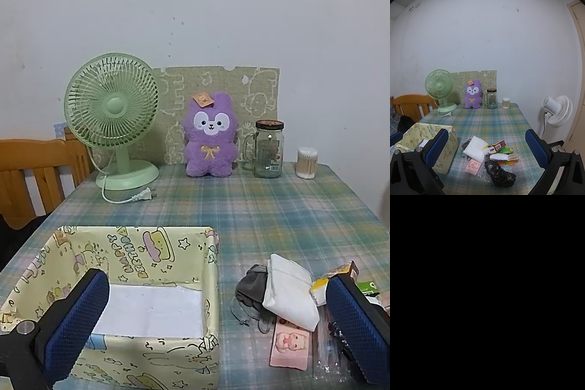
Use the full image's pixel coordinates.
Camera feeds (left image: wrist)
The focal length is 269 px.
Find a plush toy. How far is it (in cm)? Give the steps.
Pixel: (211, 137)
Endpoints: (211, 105), (211, 175)
Size in pixels = 175 - 105 = 70 px
True size ≈ 18.4 cm
Distance = focal length × true size / size in pixels = 269 × 18.4 / 70 = 70.7 cm
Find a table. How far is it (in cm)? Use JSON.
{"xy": [257, 205], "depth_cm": 55.3}
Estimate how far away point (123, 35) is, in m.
0.615
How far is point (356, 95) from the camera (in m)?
0.698
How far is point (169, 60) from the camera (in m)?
0.656
